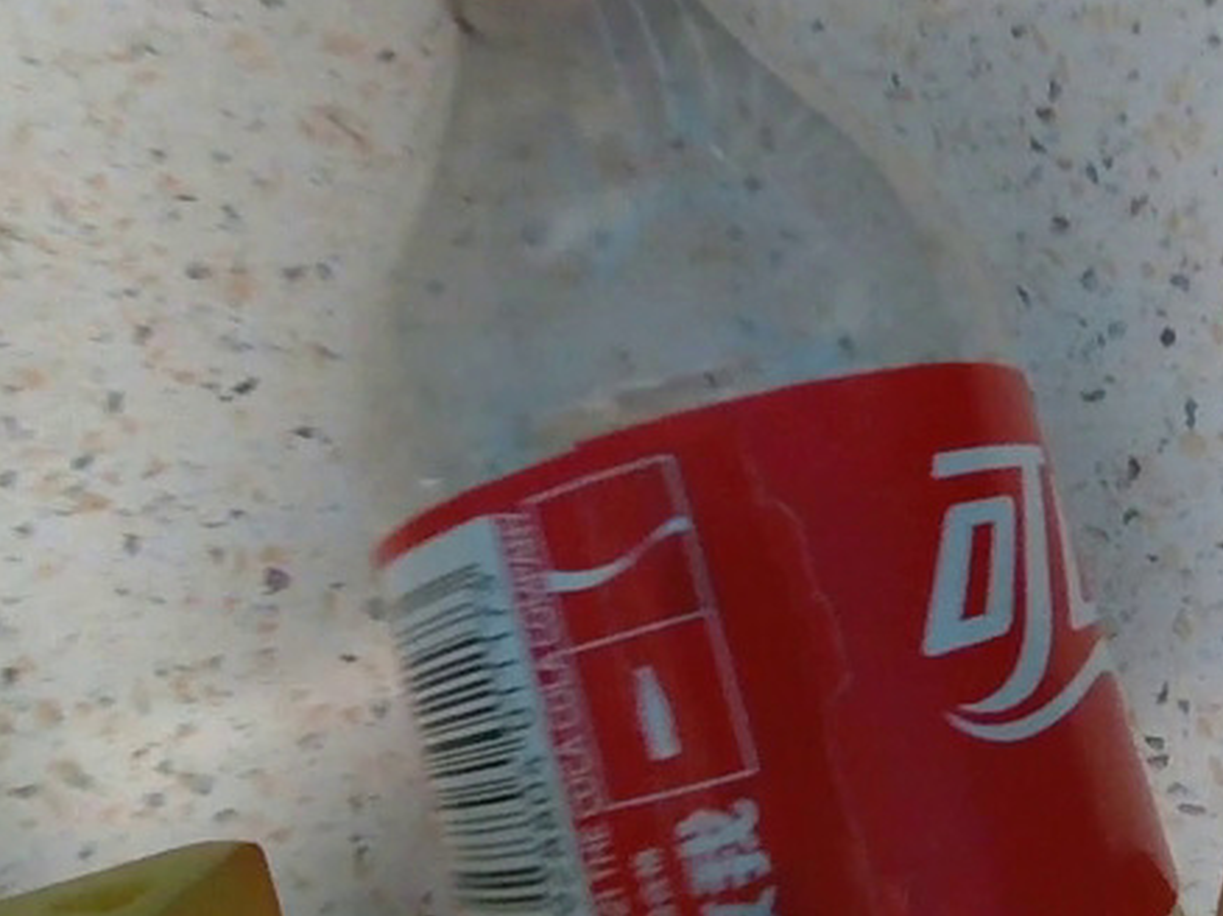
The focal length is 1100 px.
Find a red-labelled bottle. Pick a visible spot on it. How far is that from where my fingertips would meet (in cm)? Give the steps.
Where the fingertips would meet: at (746, 897), depth: about 9.3 cm
Red-labelled bottle: at (802, 844), depth: about 7.4 cm
Ahead = object depth - fingertip depth = 7.4 - 9.3 = -1.9 cm
Right of the fingertips: about 0.4 cm
Down from the fingertips: about -1.1 cm
Total distance = sqrt(ahead^2 + right^2 + down^2) = sqrt((-1.9)^2 + 0.4^2 + (-1.1)^2) = 2.2 cm
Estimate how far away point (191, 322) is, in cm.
14.1
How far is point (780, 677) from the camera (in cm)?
7.6
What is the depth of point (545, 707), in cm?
7.9
